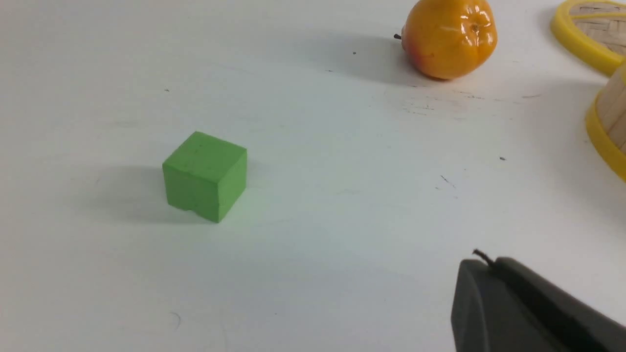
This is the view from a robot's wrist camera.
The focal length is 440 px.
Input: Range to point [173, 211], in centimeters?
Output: About 26.4 centimeters from the camera.
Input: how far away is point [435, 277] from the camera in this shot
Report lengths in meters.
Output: Point [435, 277] sits about 0.255 meters away.
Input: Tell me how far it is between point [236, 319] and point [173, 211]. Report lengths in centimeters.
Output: Straight line: 8.1 centimeters.
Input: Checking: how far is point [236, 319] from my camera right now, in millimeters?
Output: Depth: 220 millimeters.
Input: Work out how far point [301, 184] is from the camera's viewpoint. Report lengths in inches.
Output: Close to 11.6 inches.
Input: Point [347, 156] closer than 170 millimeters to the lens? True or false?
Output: False
